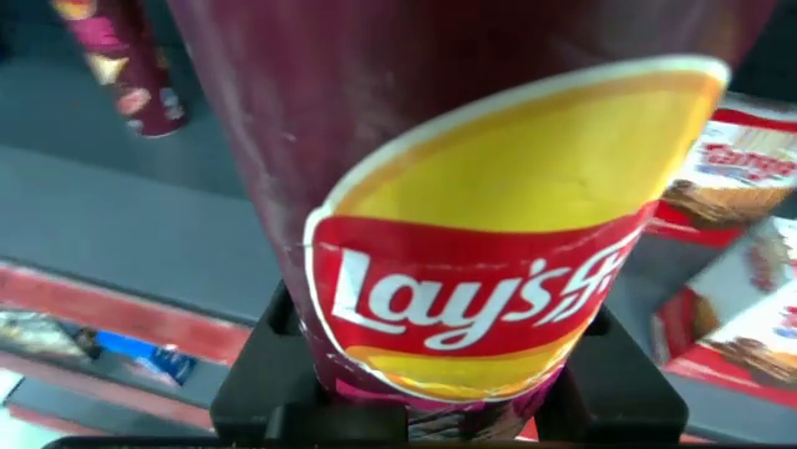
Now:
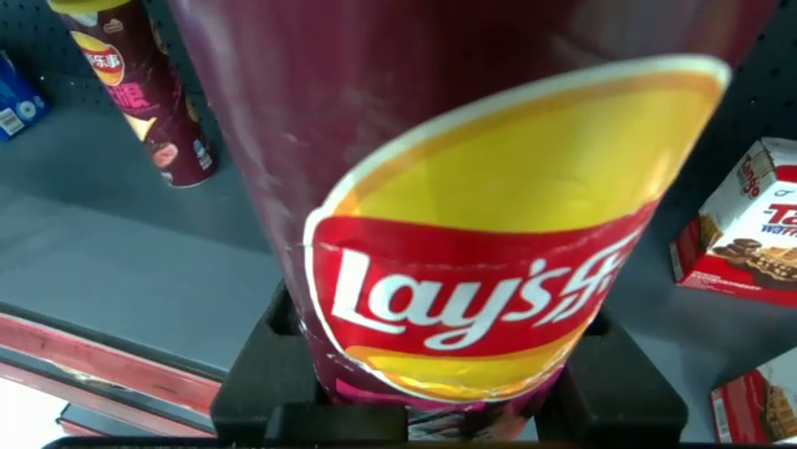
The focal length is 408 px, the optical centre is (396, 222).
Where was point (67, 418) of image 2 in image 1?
[17, 400]
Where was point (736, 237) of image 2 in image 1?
[675, 178]
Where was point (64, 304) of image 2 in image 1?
[25, 246]
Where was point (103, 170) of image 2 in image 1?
[64, 118]
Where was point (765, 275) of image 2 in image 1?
[697, 215]
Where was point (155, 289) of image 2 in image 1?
[125, 232]
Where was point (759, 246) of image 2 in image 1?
[693, 187]
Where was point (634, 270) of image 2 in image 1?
hidden
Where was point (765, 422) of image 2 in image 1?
[693, 328]
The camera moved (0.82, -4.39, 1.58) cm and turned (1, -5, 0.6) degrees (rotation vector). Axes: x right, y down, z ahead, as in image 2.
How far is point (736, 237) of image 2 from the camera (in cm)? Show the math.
Match in image 1: (675, 178)
Lens distortion: small
With the camera's turn undone = (675, 178) rotated by (-1, 5, -0.6) degrees = (730, 179)
Shift in y = 179 − 237 = -58 px
Pixels from centre = 179 − 222 = -43 px
Depth = (focal length × move down − pixels from centre × move ahead) / shift = (408 × (-4.39) − (-43) × 1.58) / (-58) = (-1791.12 − (-67.94)) / (-58) = -1723.18 / (-58) = 29.7 cm
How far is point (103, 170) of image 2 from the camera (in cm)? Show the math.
Match in image 1: (64, 118)
Lens distortion: small
With the camera's turn undone = (64, 118) rotated by (-1, 5, -0.6) degrees = (120, 135)
Shift in y = 135 − 170 = -35 px
Pixels from centre = 135 − 222 = -87 px
Depth = (focal length × move down − pixels from centre × move ahead) / shift = (408 × (-4.39) − (-87) × 1.58) / (-35) = (-1791.12 − (-137.46)) / (-35) = -1653.66 / (-35) = 47.2 cm
